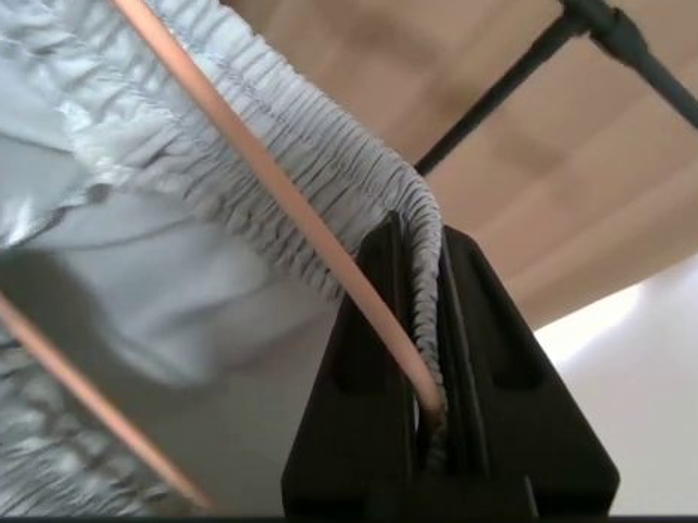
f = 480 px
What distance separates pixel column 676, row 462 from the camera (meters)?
It's 0.850 m away.

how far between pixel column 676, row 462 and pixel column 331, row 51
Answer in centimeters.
That's roughly 95.6 cm.

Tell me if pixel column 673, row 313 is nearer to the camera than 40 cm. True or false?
false

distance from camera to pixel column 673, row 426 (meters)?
It's roughly 0.873 m from the lens.

